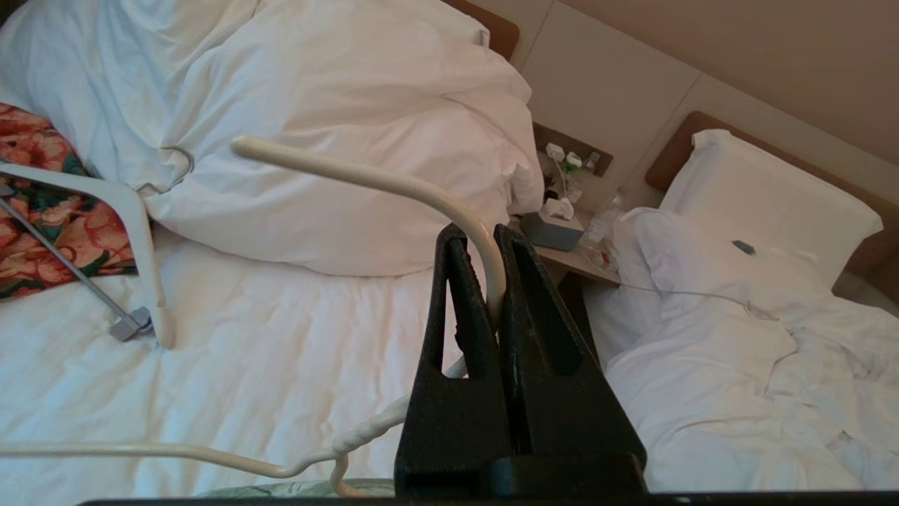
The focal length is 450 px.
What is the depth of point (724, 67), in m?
1.471
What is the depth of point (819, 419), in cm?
91.2
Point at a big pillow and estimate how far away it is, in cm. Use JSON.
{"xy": [341, 79], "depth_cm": 76.9}
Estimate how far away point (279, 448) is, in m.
0.566
